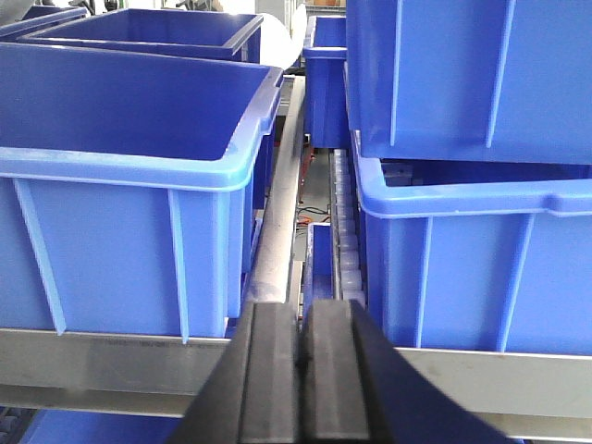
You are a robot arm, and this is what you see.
* **the surface at [171, 186] observed depth:** 0.292 meters
* **lens-to-surface at [78, 381] distance:** 0.387 meters
* **the surface at [437, 99] depth from viewpoint:** 0.327 meters
* **the surface at [470, 231] → the surface at [85, 314] length:** 0.295 meters
* **the surface at [470, 231] depth:** 0.319 meters
